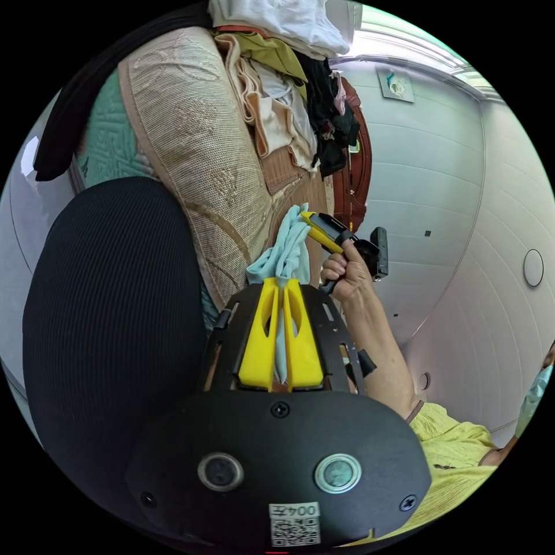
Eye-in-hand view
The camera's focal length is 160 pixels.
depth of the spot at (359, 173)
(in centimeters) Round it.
205 centimeters.
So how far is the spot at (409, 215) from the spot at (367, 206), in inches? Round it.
32 inches.
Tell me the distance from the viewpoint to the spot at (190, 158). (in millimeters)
137 millimeters.
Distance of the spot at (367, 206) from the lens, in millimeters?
2525 millimeters.
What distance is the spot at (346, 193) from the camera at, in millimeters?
2360 millimeters.
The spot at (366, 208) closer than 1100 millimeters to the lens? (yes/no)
No.
